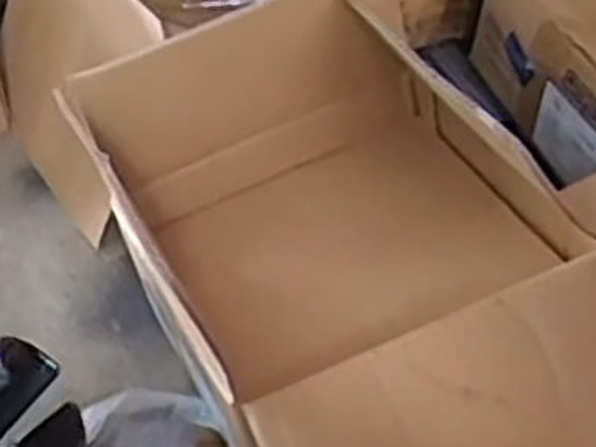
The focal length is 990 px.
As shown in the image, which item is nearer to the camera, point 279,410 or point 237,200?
point 279,410

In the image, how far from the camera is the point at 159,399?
83.2 centimetres

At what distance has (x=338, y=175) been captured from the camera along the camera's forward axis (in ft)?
3.088

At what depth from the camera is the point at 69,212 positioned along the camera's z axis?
3.535ft

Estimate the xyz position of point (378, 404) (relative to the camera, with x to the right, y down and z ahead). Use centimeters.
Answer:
(5.6, 12.4, 71.2)

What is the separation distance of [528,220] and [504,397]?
19.6 cm

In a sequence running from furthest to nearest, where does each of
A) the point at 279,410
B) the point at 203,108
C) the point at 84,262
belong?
1. the point at 84,262
2. the point at 203,108
3. the point at 279,410

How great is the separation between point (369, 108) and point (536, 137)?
0.701 feet

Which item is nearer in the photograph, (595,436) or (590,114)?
(595,436)

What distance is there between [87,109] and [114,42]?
16.2cm

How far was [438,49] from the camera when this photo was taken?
3.898 ft

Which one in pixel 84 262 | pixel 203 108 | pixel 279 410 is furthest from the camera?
pixel 84 262

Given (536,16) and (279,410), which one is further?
(536,16)

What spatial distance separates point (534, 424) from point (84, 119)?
0.435 m

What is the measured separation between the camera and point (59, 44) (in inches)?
42.25

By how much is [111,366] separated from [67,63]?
0.340 meters

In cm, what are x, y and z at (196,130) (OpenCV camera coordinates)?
(-9.2, -8.5, 89.7)

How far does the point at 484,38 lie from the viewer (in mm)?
1084

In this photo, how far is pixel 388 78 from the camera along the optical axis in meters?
0.941

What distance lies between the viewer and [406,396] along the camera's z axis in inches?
28.23

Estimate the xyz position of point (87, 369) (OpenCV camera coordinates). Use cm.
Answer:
(-19.6, 13.5, 93.6)

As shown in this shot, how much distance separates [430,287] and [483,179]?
126 mm

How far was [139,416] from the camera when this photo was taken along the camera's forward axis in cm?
81.6
